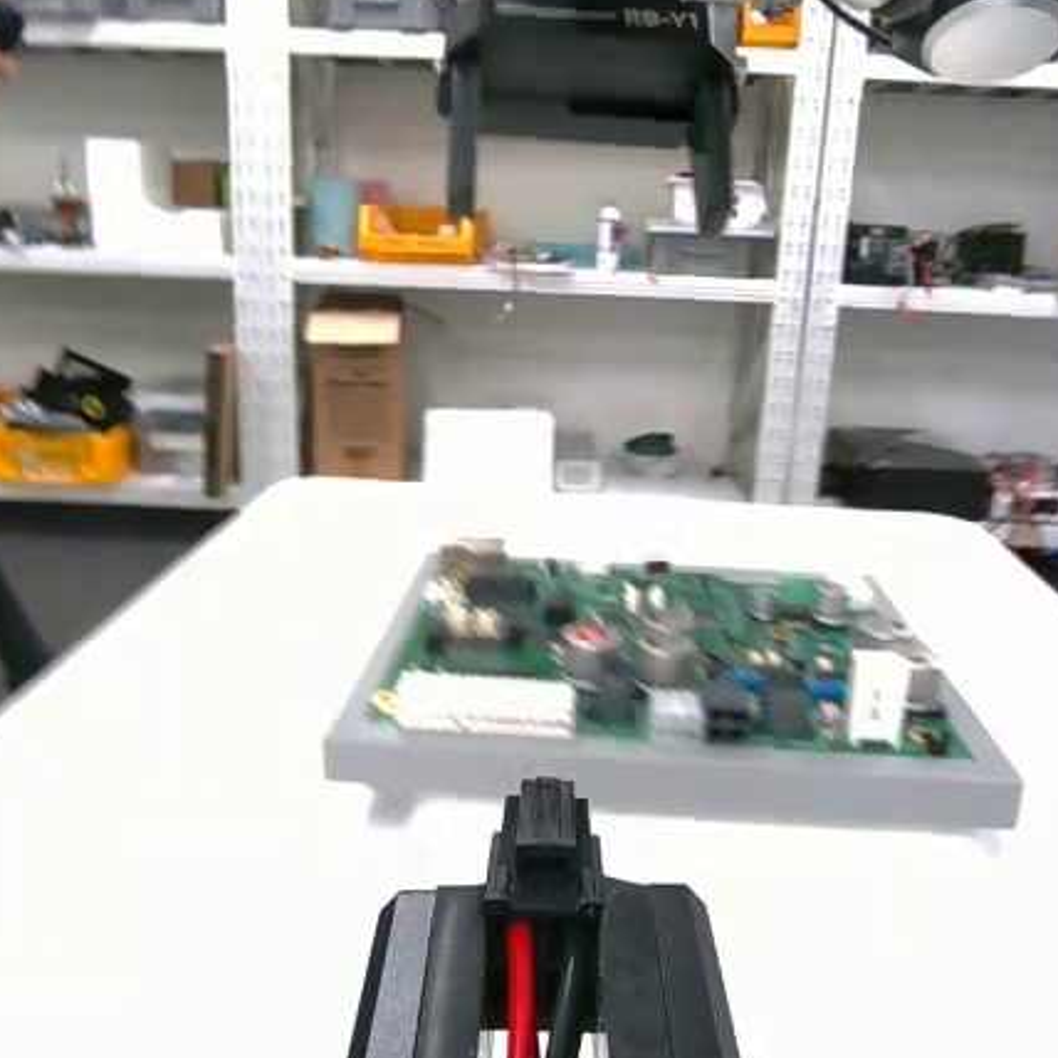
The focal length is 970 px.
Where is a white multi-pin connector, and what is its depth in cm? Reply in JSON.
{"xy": [416, 698], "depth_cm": 29.8}
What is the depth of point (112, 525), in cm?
270.9
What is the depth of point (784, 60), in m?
2.395
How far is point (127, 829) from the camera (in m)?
0.475
